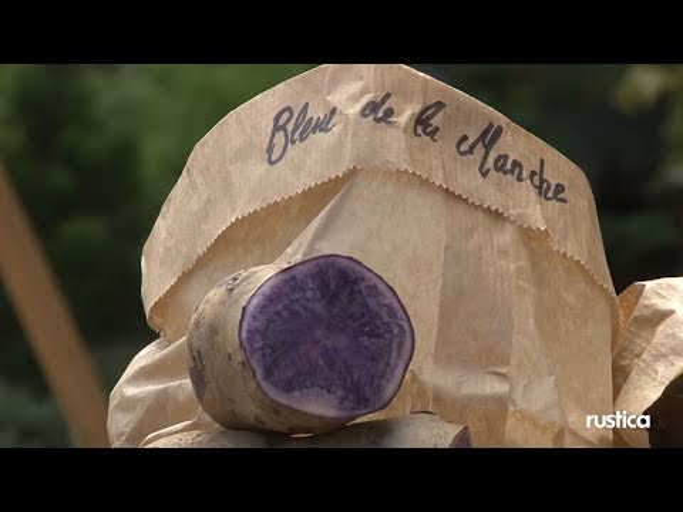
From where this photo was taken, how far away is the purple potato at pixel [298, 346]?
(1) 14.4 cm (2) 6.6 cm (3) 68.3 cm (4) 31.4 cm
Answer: (3)
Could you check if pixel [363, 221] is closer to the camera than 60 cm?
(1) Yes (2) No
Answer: (2)
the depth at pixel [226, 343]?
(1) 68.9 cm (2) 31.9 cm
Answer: (1)
